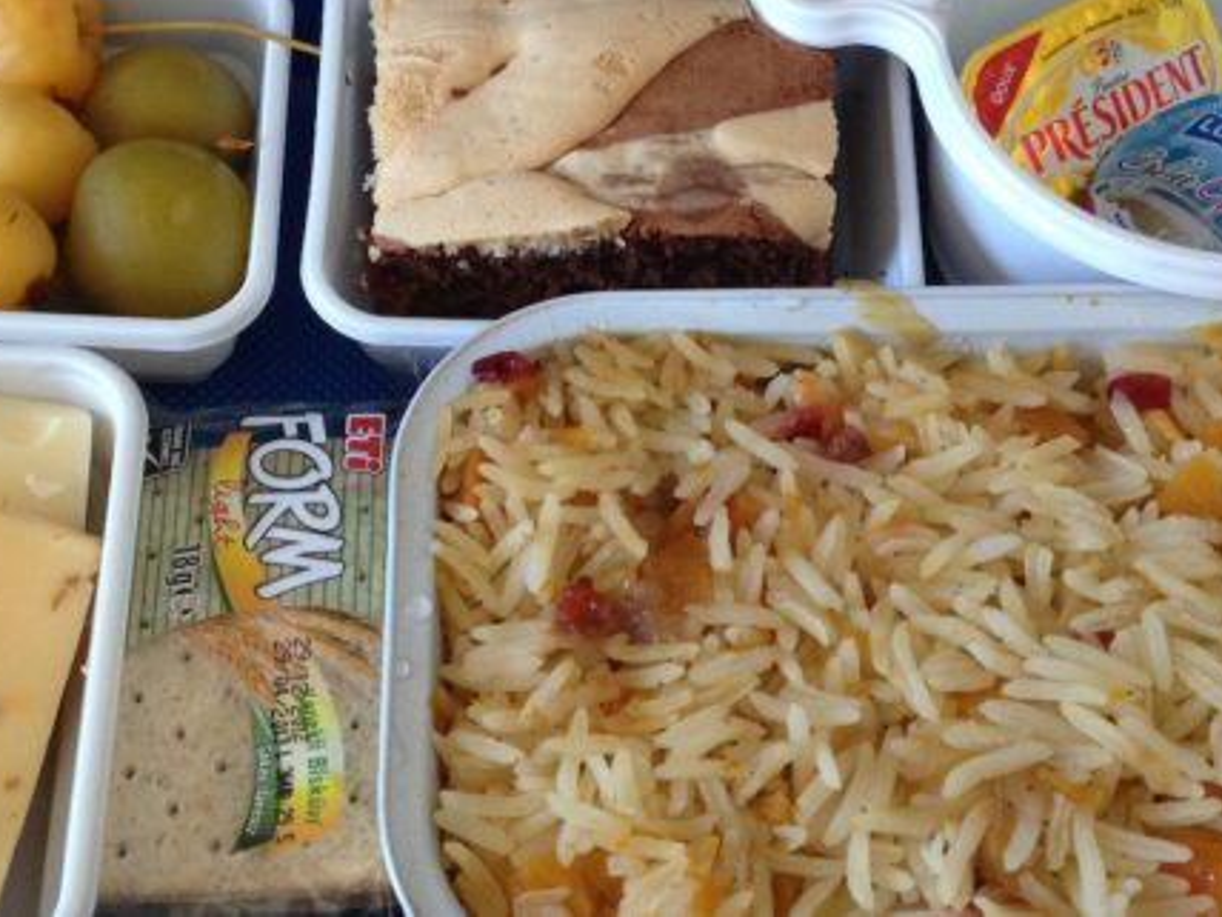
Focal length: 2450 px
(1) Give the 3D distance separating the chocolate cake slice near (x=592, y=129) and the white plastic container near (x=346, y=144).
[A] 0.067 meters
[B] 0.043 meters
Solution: B
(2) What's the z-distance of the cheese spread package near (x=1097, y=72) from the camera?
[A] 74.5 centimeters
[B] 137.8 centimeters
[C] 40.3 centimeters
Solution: C
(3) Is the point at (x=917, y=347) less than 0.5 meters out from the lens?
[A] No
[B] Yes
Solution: B
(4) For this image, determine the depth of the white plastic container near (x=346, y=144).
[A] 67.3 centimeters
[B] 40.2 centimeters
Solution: B
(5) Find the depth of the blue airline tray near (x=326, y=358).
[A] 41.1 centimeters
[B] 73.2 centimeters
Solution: A
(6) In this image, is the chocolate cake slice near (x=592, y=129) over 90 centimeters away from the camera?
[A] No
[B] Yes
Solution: A
